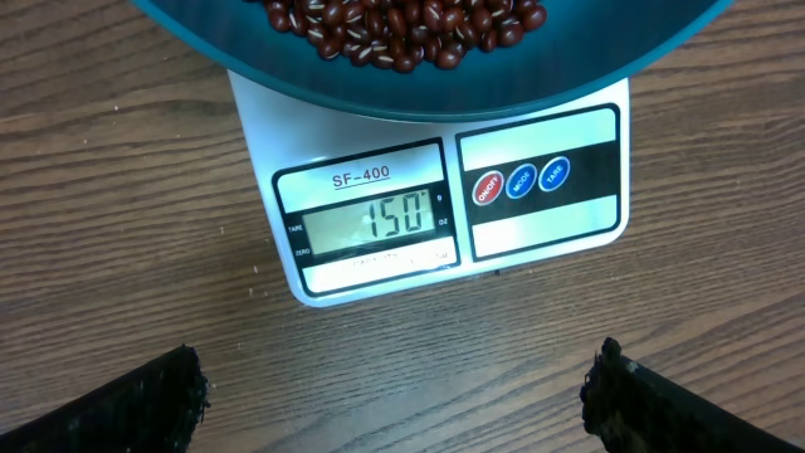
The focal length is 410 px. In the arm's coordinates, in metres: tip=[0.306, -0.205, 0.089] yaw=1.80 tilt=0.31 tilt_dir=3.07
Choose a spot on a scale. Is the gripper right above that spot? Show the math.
Scale: pixel (264, 126)
Going straight down, the gripper lands at: (384, 273)
Gap right in the picture ~ -0.046 m
Gap up in the picture ~ 0.061 m
Picture right, in the arm's axes = (cos(yaw), sin(yaw)) = (cos(1.80), sin(1.80)) = (-0.227, 0.974)
Picture up, in the arm's axes = (-sin(yaw), cos(yaw)) = (-0.974, -0.227)
Move = gap right * picture right + gap up * picture up = -0.046 * (-0.227, 0.974) + 0.061 * (-0.974, -0.227) = (-0.049, -0.059) m
New position = tip + move = (0.306, -0.205) + (-0.049, -0.059) = (0.257, -0.264) m
Length of the move = sqrt((-0.049)**2 + (-0.059)**2) = 0.077 m
Lined up (within 0.02 m)? 0.077 >= 0.02, so no
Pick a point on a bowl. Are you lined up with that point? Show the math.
Bowl: pixel (503, 91)
Going straight down, the gripper lands at: (384, 273)
Gap right in the picture ~ 0.024 m
Gap up in the picture ~ 0.065 m
Picture right, in the arm's axes = (cos(yaw), sin(yaw)) = (cos(1.80), sin(1.80)) = (-0.227, 0.974)
Picture up, in the arm's axes = (-sin(yaw), cos(yaw)) = (-0.974, -0.227)
Move = gap right * picture right + gap up * picture up = 0.024 * (-0.227, 0.974) + 0.065 * (-0.974, -0.227) = (-0.069, 0.009) m
New position = tip + move = (0.306, -0.205) + (-0.069, 0.009) = (0.237, -0.196) m
Length of the move = sqrt((-0.069)**2 + 0.009**2) = 0.070 m
Lined up (within 0.02 m)? 0.070 >= 0.02, so no
